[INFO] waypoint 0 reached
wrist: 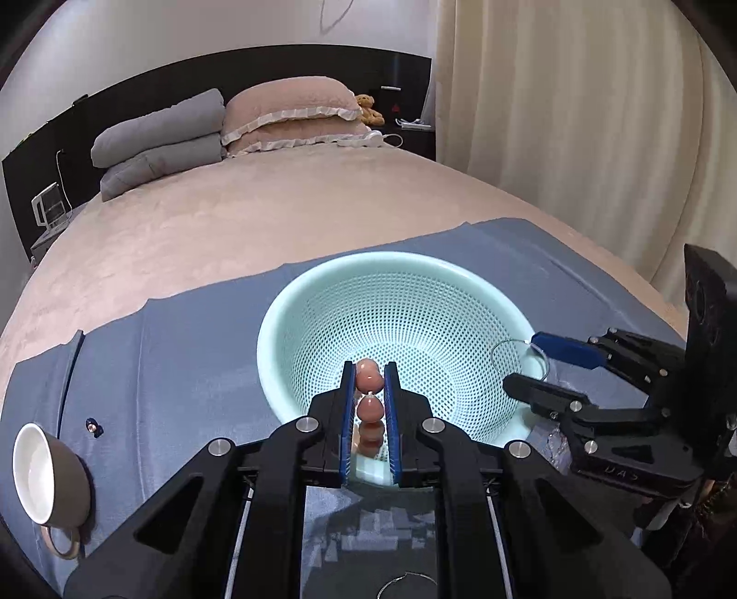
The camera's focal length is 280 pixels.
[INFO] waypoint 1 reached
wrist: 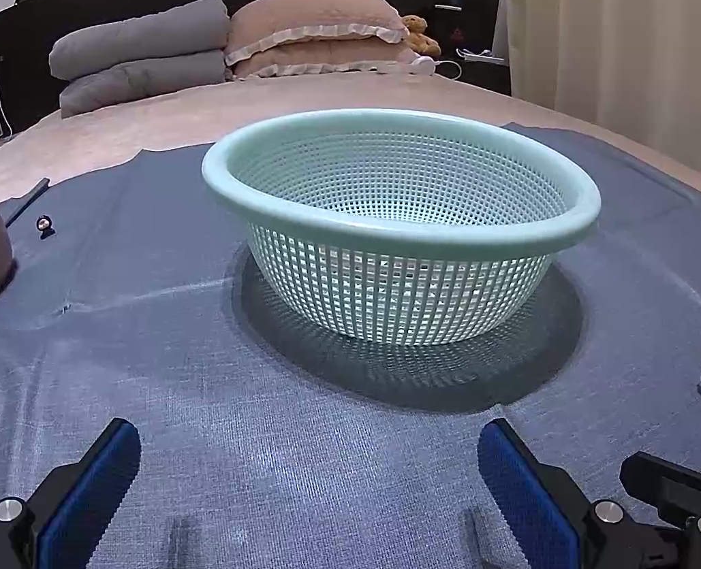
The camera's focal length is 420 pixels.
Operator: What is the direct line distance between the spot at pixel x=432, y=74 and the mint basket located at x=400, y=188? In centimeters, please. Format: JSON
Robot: {"result_cm": 117.6}
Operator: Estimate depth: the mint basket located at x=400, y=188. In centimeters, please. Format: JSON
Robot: {"result_cm": 29.4}
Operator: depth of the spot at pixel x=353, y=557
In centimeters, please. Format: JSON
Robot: {"result_cm": 11.5}
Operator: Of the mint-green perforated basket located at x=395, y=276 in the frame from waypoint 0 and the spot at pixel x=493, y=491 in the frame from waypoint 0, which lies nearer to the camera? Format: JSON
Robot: {"result": "spot at pixel x=493, y=491 in the frame from waypoint 0"}
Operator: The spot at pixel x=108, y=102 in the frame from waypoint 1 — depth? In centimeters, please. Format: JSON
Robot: {"result_cm": 111.3}
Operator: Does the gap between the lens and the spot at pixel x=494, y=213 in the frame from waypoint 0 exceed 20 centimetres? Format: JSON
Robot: {"result": true}
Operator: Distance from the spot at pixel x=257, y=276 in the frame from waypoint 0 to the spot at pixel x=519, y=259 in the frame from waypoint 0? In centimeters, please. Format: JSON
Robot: {"result_cm": 39.7}
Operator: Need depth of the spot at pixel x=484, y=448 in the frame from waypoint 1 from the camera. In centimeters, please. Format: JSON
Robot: {"result_cm": 10.7}
